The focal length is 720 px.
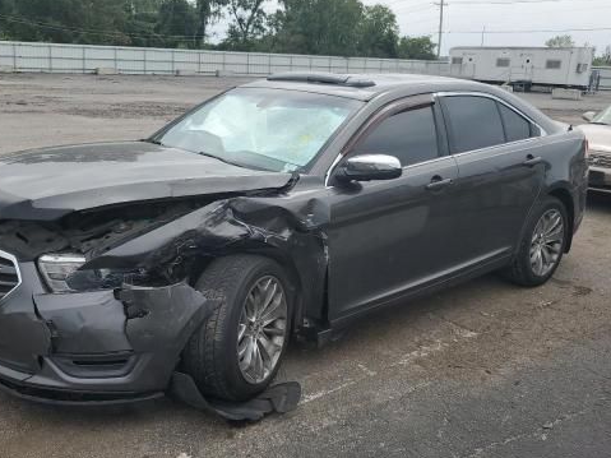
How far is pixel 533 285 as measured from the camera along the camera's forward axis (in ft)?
20.3

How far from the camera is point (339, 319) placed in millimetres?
4309

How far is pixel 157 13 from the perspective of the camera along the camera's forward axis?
261 ft

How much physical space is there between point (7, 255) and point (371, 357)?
234 cm

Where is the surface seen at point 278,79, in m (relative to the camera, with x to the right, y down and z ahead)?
(-0.20, -1.12, 5.45)

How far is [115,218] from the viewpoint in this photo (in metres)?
3.51

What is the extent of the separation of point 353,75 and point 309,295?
1.92 metres

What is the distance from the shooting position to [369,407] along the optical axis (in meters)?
3.96

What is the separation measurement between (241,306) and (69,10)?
73468 millimetres

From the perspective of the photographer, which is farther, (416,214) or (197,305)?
(416,214)

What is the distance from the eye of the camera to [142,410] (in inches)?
142

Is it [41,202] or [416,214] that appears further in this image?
[416,214]

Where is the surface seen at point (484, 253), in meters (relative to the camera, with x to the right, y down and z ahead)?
(1.36, 0.19, 5.48)

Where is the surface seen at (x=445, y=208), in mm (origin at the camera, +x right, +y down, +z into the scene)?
(965, -139, 4974)

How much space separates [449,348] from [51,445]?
105 inches

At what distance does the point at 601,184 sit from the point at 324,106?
5999 mm

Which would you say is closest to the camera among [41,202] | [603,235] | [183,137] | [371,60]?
[41,202]

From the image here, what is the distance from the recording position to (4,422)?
349cm

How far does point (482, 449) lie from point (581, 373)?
134 centimetres

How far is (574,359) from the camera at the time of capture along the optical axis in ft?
15.8

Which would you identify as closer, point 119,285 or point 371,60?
point 119,285

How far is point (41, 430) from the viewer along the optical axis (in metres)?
3.46

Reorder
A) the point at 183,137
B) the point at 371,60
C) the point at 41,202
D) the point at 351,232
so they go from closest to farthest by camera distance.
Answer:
the point at 41,202 → the point at 351,232 → the point at 183,137 → the point at 371,60
